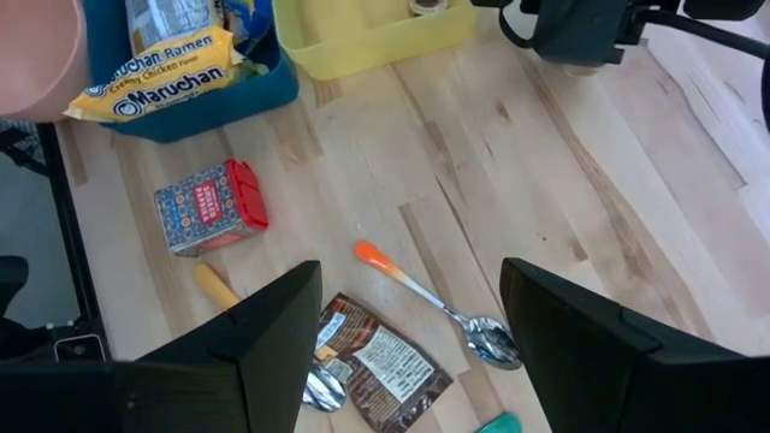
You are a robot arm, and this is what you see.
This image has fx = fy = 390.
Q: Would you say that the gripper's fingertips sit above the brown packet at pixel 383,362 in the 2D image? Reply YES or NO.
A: YES.
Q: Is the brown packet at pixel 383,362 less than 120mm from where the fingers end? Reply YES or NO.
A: NO.
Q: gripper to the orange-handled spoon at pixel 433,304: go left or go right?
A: right
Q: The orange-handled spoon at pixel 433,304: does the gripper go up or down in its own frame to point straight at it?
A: down
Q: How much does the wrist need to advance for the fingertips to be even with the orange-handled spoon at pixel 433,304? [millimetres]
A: 200
